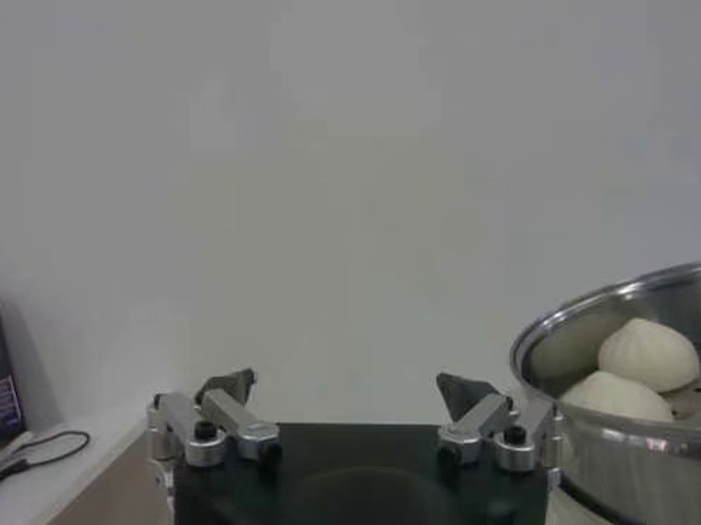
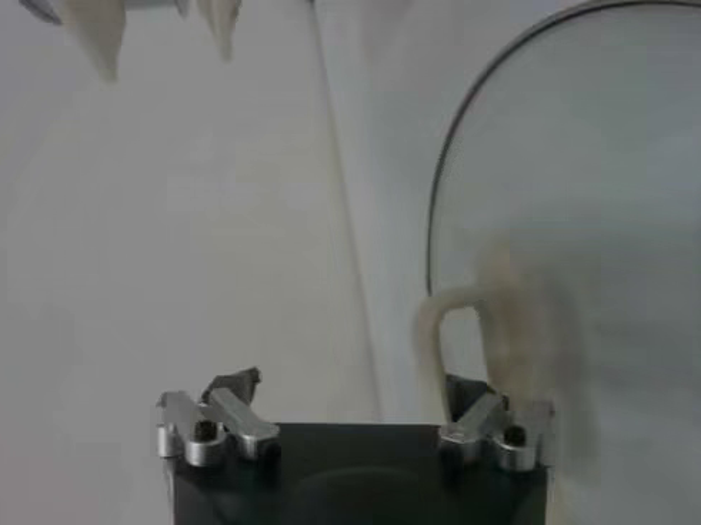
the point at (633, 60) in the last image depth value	16.6 cm
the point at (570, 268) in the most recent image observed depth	21.7 cm
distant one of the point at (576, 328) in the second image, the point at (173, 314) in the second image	The point at (173, 314) in the second image
